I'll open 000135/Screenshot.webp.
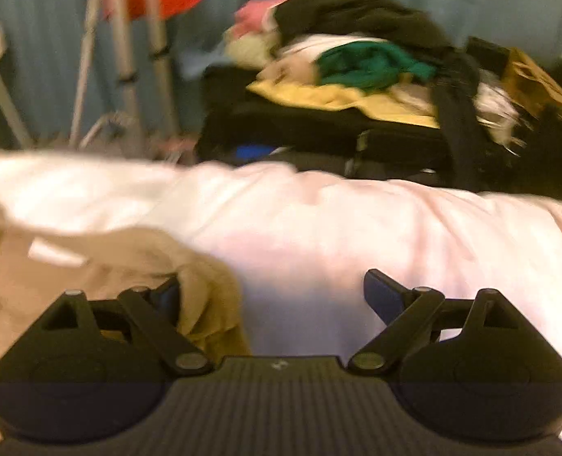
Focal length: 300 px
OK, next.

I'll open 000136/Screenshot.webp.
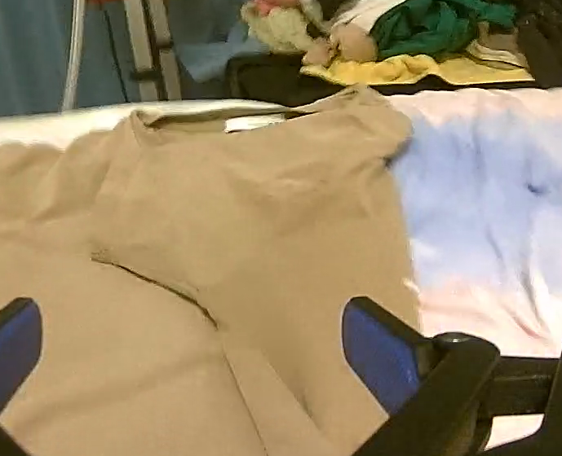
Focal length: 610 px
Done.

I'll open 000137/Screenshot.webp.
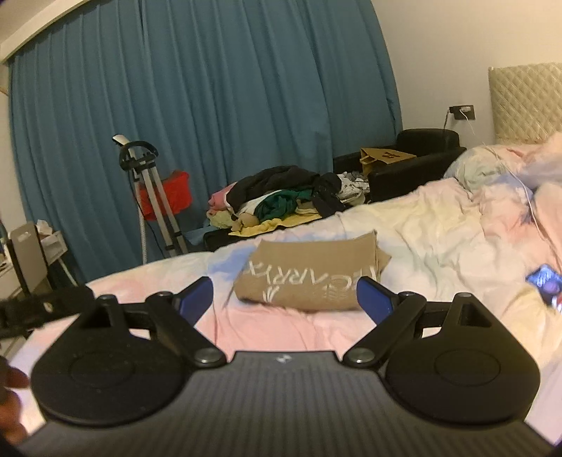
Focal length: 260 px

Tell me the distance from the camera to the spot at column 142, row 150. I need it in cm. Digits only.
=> 115.7
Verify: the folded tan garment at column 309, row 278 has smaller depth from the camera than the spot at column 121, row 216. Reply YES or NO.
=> YES
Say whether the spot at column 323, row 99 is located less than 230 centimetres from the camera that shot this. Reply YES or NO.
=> YES
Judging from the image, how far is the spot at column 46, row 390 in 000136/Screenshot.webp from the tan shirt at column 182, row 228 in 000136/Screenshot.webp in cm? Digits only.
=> 15.4
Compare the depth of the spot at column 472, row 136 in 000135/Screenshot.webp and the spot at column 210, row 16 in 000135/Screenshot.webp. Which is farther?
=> spot at column 210, row 16 in 000135/Screenshot.webp
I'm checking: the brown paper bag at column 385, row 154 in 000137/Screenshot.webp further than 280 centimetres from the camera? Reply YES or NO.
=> NO
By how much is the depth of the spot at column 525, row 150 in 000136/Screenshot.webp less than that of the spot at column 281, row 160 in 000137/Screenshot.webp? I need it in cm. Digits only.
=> 113.7
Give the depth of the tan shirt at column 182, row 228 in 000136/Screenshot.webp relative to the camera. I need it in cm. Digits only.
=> 43.2
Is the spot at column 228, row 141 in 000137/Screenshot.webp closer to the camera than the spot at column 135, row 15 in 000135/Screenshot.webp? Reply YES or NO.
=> NO
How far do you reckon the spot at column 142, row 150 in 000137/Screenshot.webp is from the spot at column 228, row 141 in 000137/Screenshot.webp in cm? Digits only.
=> 55.7
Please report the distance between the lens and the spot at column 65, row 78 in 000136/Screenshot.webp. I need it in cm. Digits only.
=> 155.9
